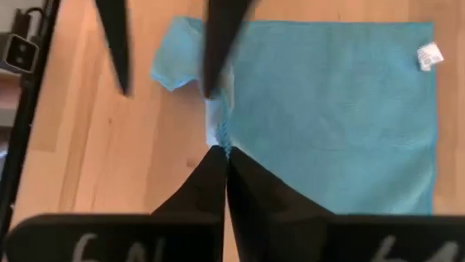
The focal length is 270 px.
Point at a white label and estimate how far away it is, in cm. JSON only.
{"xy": [429, 54], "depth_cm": 29.6}
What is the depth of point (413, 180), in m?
0.28
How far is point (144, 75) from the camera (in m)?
0.37
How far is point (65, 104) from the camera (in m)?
0.39
